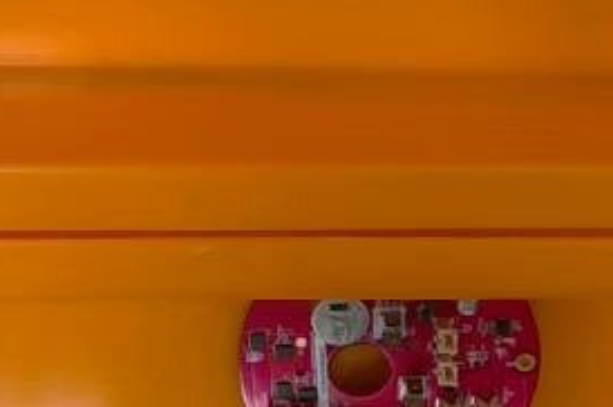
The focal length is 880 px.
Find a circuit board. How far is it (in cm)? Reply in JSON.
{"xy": [437, 383], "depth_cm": 27.0}
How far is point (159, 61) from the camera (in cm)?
24.0
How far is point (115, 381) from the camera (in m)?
0.28
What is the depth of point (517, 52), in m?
0.25
